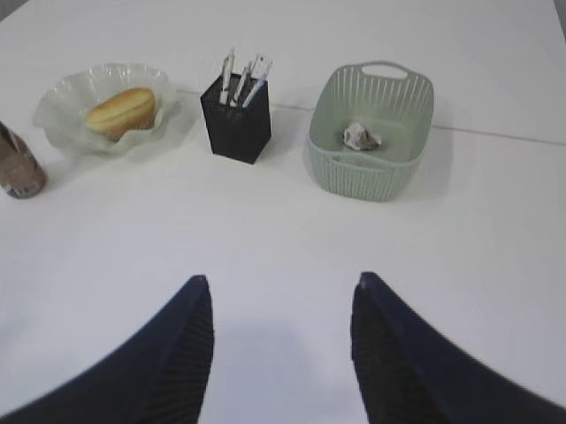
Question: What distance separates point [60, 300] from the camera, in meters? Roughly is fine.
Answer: 0.52 m, roughly.

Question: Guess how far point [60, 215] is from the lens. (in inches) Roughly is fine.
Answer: Estimated at 24 in.

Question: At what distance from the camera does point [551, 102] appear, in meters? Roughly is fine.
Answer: I'd say 0.72 m.

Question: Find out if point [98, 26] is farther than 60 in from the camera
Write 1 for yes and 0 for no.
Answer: 0

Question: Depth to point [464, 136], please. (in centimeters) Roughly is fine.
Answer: Its depth is about 68 cm.

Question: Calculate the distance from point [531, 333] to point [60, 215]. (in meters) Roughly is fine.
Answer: That's roughly 0.61 m.

